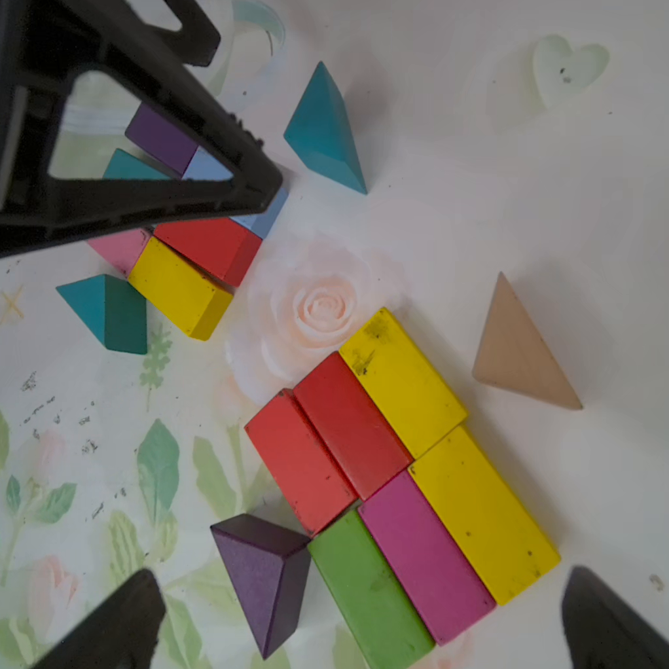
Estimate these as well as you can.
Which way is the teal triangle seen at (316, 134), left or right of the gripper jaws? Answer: Left.
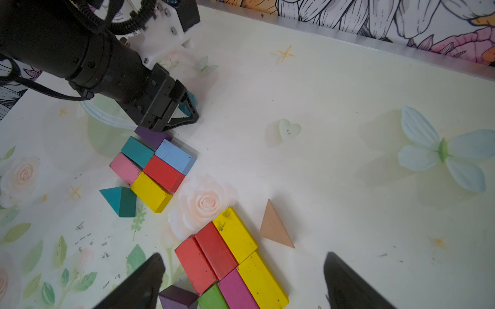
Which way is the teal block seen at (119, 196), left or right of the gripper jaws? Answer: Left.
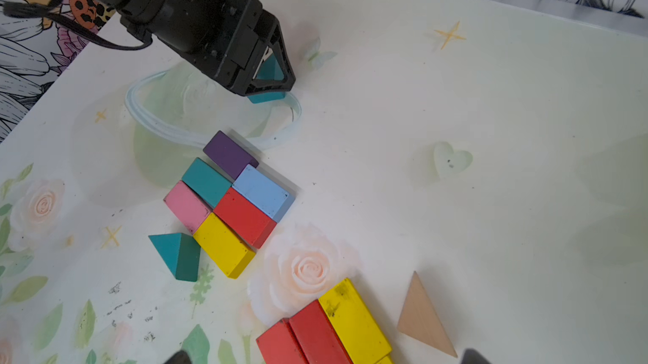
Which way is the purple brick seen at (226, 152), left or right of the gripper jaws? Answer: Left.
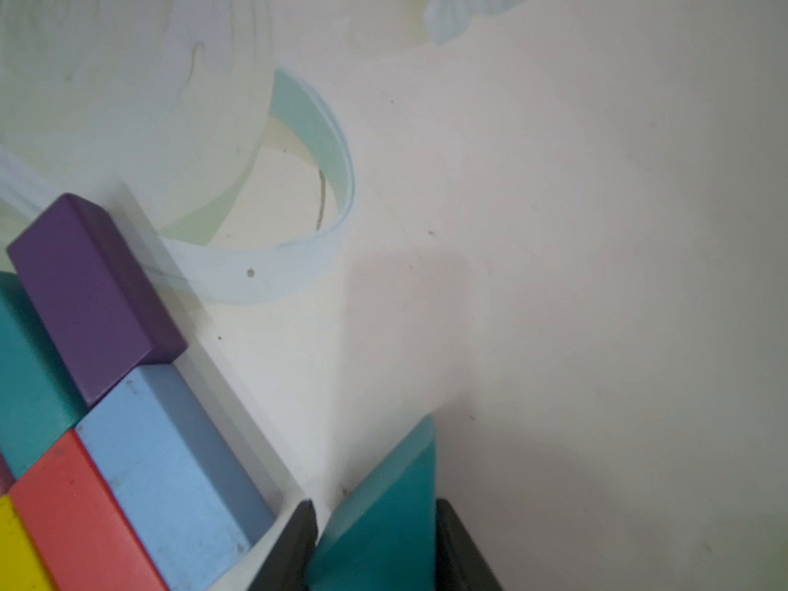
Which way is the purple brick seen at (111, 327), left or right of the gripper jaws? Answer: Left.
